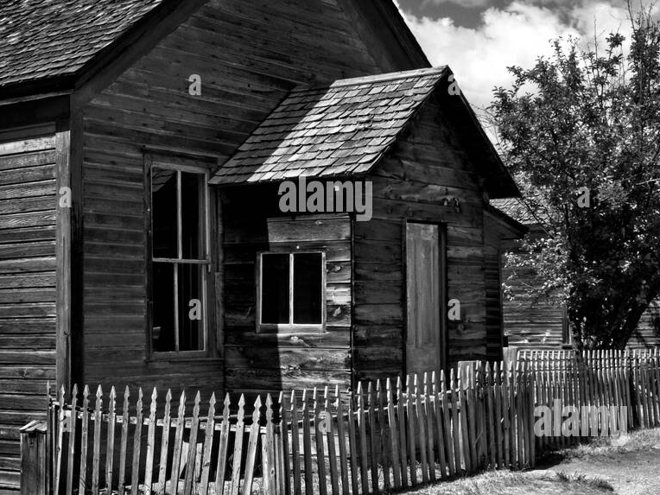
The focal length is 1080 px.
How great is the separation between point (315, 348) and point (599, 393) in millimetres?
5655

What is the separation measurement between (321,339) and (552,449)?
4.27 meters

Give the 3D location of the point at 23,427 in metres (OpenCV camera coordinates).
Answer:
(-3.17, 1.86, 11.21)

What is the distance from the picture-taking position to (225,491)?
10.5 meters

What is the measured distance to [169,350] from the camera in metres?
12.6

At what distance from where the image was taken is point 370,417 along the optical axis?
10735mm

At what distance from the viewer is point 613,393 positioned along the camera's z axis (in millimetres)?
16631

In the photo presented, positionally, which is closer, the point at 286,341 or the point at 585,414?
the point at 286,341

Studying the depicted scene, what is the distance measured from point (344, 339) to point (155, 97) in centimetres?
357

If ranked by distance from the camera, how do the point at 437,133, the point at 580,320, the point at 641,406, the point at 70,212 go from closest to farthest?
the point at 70,212 < the point at 437,133 < the point at 641,406 < the point at 580,320

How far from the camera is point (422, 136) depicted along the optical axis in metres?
13.4

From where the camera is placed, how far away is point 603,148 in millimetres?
18990

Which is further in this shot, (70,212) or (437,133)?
(437,133)

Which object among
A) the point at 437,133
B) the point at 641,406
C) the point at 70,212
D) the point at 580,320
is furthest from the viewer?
the point at 580,320

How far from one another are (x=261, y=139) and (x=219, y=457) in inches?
201

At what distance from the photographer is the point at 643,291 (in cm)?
1975

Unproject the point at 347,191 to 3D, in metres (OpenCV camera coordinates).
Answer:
(0.20, -0.64, 12.34)

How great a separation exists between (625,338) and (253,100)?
946cm

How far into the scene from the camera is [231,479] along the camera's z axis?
9592 millimetres

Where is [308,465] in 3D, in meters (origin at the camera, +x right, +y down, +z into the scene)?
(-0.19, 1.98, 9.86)

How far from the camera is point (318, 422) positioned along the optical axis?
33.0ft

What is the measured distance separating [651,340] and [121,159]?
1781cm
